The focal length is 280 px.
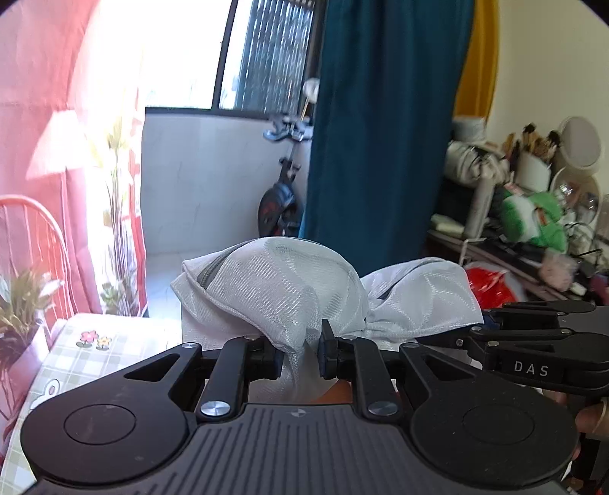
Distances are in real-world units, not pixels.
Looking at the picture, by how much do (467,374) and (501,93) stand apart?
1.15 m

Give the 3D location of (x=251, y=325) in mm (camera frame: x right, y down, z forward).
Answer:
(-19, 28, 112)

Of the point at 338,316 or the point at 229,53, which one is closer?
the point at 338,316

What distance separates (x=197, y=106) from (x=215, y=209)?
0.78 metres

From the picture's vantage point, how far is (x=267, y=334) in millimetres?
105

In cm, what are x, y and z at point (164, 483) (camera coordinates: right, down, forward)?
(-2.4, 4.0, 3.4)

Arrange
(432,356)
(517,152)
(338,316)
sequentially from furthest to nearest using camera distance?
(517,152)
(338,316)
(432,356)

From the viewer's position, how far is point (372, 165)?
509 millimetres

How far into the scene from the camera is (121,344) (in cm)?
44.9

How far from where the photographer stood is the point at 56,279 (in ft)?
1.38

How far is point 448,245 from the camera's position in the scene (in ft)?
2.00

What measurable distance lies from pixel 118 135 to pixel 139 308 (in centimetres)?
62.8

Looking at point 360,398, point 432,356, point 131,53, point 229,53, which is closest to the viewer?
point 360,398

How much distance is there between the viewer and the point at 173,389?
0.06m

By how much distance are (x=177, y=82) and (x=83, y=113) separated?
5.012 feet

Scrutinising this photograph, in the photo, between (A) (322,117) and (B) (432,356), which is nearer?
(B) (432,356)

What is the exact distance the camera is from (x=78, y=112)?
404 mm

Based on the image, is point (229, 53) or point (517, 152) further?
point (229, 53)

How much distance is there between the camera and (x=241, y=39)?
1.65 meters

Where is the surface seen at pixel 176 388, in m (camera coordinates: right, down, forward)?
(-0.033, 0.036, 0.066)

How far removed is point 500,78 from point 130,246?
1.48m

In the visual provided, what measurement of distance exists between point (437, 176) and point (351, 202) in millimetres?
196

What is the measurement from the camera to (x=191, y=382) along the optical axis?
7.6 cm
